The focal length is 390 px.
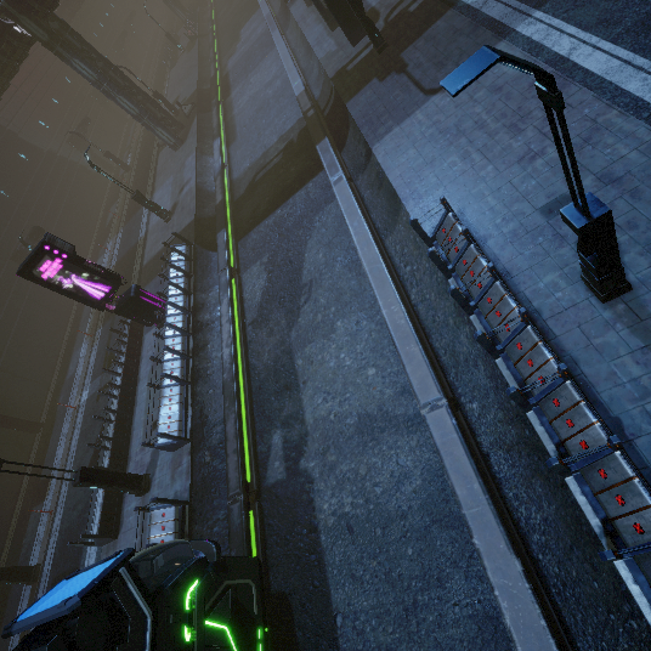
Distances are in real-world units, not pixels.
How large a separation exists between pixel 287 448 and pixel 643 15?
48.0 feet

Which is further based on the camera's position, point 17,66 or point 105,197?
point 105,197

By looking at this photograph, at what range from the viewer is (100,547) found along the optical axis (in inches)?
561

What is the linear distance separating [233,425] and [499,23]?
51.6ft

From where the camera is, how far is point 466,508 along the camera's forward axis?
26.2 feet

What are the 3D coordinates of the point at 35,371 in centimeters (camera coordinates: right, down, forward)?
(-1902, 296, 2458)

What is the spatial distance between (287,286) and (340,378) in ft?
16.8

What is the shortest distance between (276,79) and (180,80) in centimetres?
1980

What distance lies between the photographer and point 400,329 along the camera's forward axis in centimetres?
1056

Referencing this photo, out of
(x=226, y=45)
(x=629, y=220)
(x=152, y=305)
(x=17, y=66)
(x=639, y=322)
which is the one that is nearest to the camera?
(x=639, y=322)

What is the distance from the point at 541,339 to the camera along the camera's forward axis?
6920mm

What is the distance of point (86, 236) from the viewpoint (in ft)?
111

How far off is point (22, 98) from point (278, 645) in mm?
48565

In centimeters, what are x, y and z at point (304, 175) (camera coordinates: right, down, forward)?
(-104, -714, 1810)

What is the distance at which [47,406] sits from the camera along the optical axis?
23.5 m

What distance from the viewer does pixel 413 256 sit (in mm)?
11786

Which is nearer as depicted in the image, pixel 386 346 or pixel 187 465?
pixel 386 346

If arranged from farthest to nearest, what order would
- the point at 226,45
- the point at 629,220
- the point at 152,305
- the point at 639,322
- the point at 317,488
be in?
the point at 226,45 > the point at 152,305 > the point at 317,488 > the point at 629,220 > the point at 639,322

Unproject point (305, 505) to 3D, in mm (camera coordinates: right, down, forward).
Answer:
(-589, 4997, 11043)

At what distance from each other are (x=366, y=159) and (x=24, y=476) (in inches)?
966

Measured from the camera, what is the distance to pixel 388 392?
1088cm

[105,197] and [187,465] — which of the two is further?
[105,197]

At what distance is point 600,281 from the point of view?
7052mm
